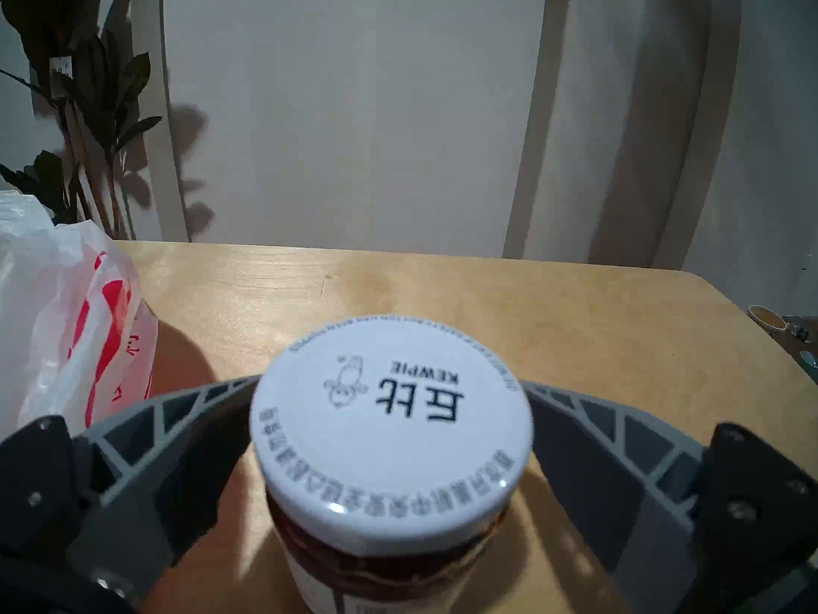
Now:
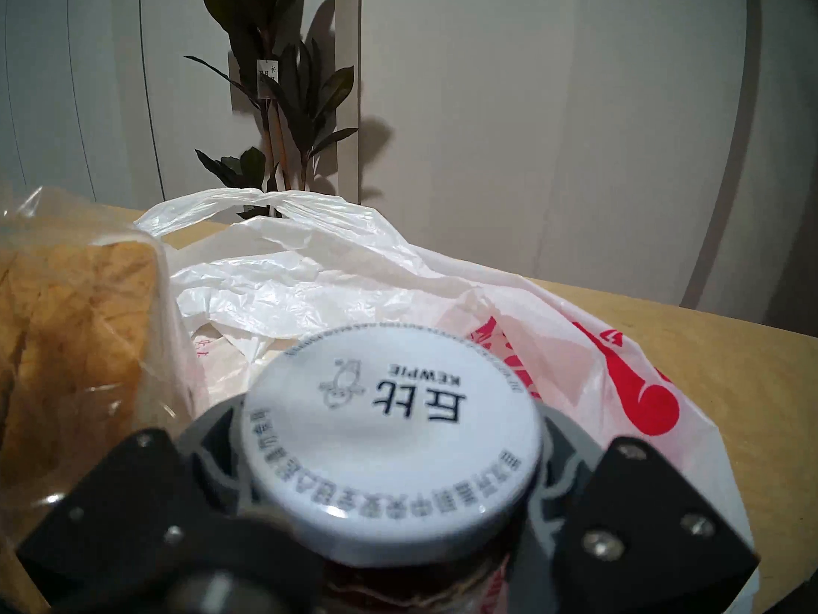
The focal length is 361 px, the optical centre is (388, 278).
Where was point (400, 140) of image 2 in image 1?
[214, 126]
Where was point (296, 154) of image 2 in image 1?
[99, 152]
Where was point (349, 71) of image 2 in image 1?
[145, 57]
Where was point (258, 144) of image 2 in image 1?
[60, 145]
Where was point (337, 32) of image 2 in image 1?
[133, 20]
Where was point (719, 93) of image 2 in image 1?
[515, 53]
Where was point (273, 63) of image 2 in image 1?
[67, 59]
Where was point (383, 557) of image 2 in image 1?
on the gripper
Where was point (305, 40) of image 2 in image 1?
[101, 31]
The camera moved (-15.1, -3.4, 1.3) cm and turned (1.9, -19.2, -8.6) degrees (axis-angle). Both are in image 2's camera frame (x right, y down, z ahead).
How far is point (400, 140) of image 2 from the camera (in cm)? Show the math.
Match in image 1: (214, 126)
Lens distortion: too large to triangulate
Estimated depth ≈ 145.0 cm
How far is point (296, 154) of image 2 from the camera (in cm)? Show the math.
Match in image 1: (99, 152)
Lens distortion: too large to triangulate
Estimated depth ≈ 137.0 cm
